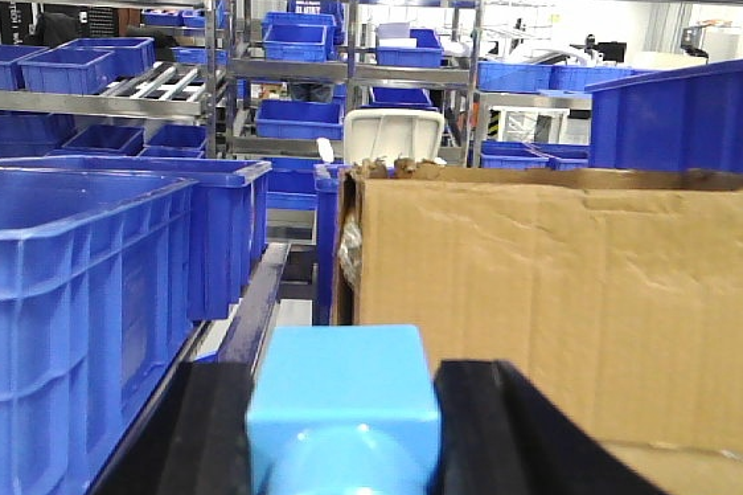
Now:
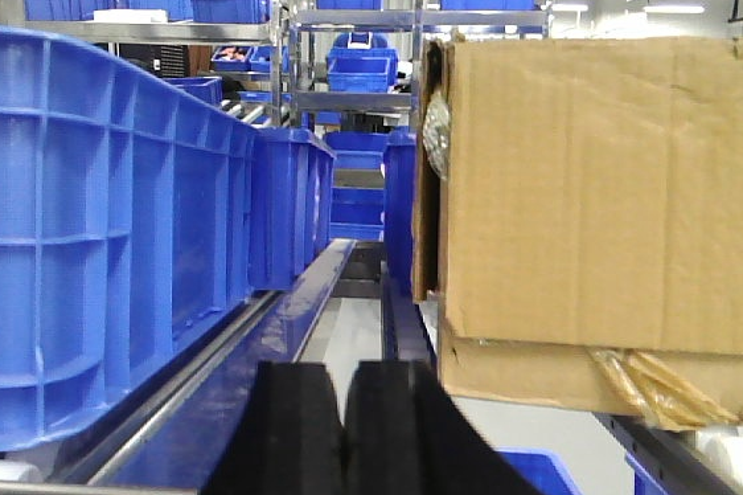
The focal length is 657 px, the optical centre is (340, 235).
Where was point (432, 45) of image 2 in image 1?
[348, 172]
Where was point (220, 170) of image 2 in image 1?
[160, 237]
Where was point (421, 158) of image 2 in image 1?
[337, 268]
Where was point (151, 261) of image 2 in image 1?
[103, 361]
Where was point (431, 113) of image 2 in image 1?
[346, 234]
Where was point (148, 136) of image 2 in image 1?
[100, 261]
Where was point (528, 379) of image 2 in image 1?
hidden
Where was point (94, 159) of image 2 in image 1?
[57, 307]
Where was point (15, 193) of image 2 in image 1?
out of view
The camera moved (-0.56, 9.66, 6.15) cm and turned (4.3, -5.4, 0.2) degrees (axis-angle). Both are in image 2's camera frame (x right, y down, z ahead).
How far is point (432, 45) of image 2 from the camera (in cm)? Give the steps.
Same point in image 1: (348, 172)
Lens distortion: small
Corrected for the turn = (348, 172) rotated by (-4.3, 5.4, -0.2) degrees = (410, 221)
Shift in y = 221 - 45 = 176 px
Pixels from centre = 221 - 235 = -14 px
Depth = (focal length · move down - pixels from centre · move ahead) / shift = (657 · 9.66 - (-14) · 6.15) / 176 = (6346.62 - (-86.1)) / 176 = 6432.72 / 176 = 36.5 cm
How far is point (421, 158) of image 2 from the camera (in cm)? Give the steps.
Same point in image 1: (337, 268)
Lens distortion: small
Corrected for the turn = (337, 268) rotated by (-4.3, 5.4, -0.2) degrees = (399, 318)
Shift in y = 318 - 158 = 160 px
Pixels from centre = 318 - 235 = 83 px
Depth = (focal length · move down - pixels from centre · move ahead) / shift = (657 · 9.66 - 83 · 6.15) / 160 = (6346.62 - 510.45) / 160 = 5836.17 / 160 = 36.5 cm
